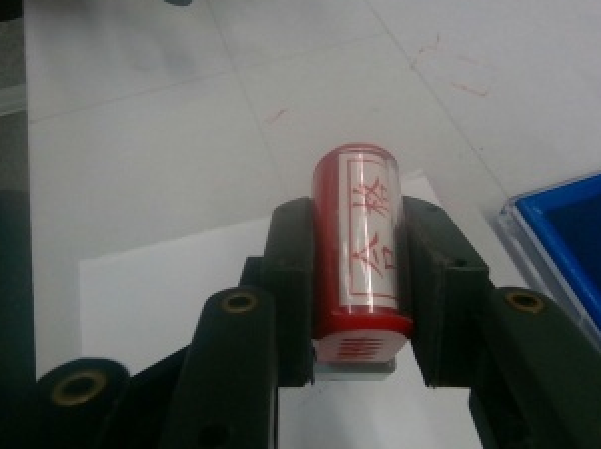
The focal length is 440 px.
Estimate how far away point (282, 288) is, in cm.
7.5
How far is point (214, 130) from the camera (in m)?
0.211
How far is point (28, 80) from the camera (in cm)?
22.8
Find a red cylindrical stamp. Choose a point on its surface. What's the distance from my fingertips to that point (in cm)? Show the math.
Where the fingertips would meet: at (351, 234), depth ~ 11.2 cm
Red cylindrical stamp: at (362, 322), depth ~ 8.1 cm
Forward = object depth - fingertip depth = 8.1 - 11.2 = -3.1 cm
Right of the fingertips ~ 0.0 cm
Down from the fingertips ~ 1.5 cm
Distance = sqrt(forward**2 + right**2 + down**2) = sqrt((-3.1)**2 + 0.0**2 + 1.5**2) = 3.4 cm
